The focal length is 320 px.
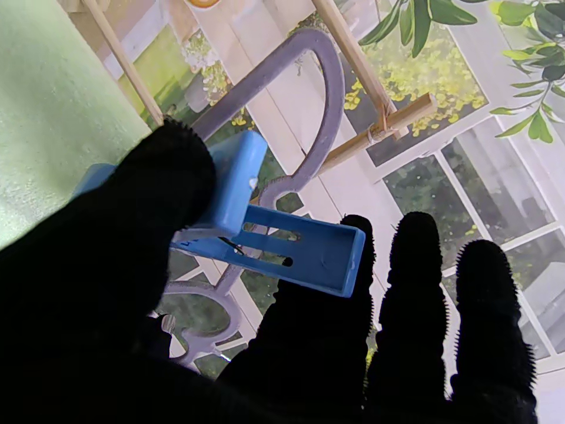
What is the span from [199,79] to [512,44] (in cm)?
45.2

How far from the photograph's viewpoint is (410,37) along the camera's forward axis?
42.1cm

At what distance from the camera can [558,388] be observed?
1.484 ft

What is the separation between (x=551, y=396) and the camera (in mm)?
461

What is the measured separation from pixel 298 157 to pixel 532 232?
0.349m

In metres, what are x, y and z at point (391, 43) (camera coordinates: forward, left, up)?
(0.431, -0.148, 0.228)

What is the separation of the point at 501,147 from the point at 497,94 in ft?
0.230

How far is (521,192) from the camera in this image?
42.8cm

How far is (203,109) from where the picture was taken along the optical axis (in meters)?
0.554

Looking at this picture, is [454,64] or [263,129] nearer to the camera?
[454,64]

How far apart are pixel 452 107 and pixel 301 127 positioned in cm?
21.3

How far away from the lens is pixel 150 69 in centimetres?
57.2

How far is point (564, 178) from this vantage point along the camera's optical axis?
409 millimetres

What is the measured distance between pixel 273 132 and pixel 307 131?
5.6 centimetres

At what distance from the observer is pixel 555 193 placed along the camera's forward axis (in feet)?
1.361

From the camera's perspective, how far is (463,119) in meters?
0.426

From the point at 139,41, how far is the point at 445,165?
0.544m

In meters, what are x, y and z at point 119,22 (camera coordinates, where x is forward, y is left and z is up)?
(0.566, 0.283, 0.329)

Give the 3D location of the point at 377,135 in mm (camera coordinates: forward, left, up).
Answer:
(286, -86, 69)
